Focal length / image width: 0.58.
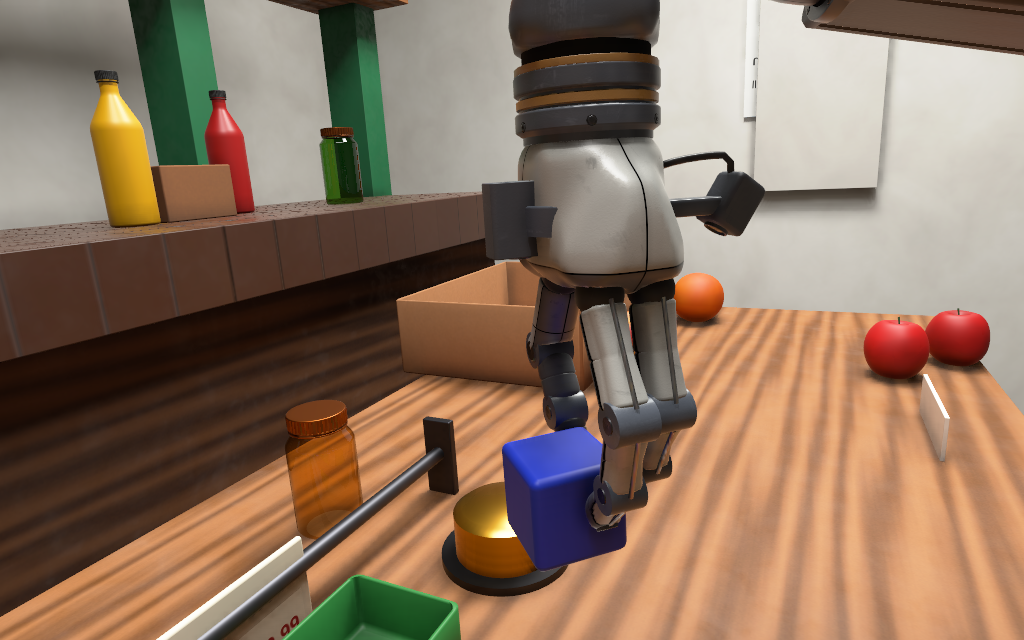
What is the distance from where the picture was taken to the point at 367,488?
0.73 m

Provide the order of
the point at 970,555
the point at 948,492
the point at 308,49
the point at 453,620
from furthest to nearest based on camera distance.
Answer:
the point at 308,49
the point at 948,492
the point at 970,555
the point at 453,620

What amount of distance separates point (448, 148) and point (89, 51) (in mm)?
1797

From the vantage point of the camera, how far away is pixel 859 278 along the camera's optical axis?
2.83 metres

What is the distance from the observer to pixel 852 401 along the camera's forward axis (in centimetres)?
89.9

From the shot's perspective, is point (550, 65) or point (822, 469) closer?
point (550, 65)

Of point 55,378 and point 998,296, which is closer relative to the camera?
point 55,378

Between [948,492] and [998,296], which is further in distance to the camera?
[998,296]

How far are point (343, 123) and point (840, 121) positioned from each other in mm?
2088

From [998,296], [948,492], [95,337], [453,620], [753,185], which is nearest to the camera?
[753,185]

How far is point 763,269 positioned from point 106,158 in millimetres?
2764

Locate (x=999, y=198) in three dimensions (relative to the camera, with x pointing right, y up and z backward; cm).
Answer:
(202.9, 50.6, -254.2)

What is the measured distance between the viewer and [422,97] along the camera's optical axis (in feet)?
11.77

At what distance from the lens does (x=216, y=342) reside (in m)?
1.00

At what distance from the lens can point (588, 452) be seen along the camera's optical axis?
27.8 centimetres

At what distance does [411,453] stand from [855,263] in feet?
8.81

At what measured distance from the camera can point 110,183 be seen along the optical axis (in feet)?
3.28

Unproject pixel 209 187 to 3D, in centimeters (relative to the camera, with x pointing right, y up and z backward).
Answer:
(-57.7, 25.3, -116.6)

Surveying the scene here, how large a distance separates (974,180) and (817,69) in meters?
0.80

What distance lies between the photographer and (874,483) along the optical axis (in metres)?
0.67

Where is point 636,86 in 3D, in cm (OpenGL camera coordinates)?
(4.7, 8.8, -23.0)

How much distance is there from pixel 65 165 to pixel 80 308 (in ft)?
6.06

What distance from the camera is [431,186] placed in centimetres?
370.3
